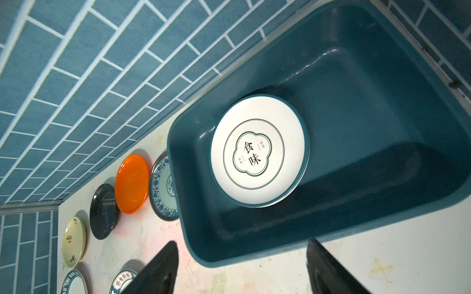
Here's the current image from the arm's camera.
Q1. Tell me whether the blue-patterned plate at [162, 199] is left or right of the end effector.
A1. Left.

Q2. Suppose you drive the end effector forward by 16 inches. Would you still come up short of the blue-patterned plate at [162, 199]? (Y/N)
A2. N.

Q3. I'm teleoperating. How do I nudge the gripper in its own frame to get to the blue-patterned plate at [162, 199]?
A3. 7.2 inches left, 7.4 inches down, 10.0 inches forward.

